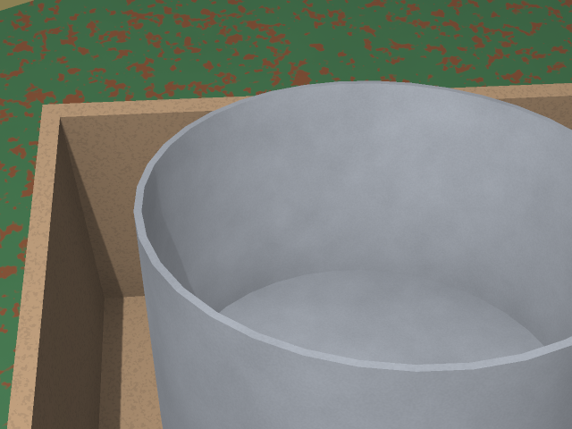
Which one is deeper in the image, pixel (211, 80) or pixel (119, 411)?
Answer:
Looks like pixel (211, 80).
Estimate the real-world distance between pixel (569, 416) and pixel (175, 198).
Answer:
Somewhere around 7.4 inches.
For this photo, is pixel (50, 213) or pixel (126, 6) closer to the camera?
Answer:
Pixel (50, 213) is closer.
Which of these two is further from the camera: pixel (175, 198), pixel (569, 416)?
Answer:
pixel (175, 198)
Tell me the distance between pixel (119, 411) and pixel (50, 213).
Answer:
Around 6.6 inches, point to point.
